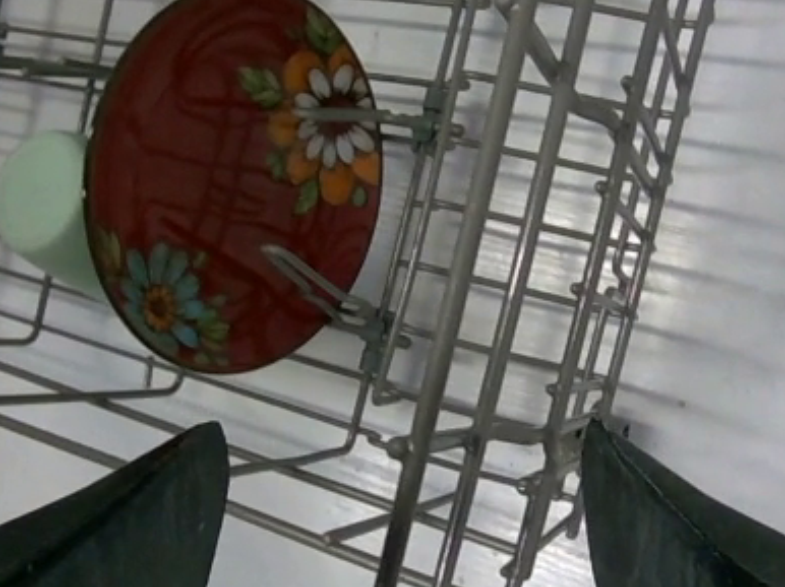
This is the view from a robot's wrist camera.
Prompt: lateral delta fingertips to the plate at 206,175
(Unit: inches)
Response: left: 3.2

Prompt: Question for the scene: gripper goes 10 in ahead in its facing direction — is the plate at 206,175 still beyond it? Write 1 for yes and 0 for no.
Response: 0

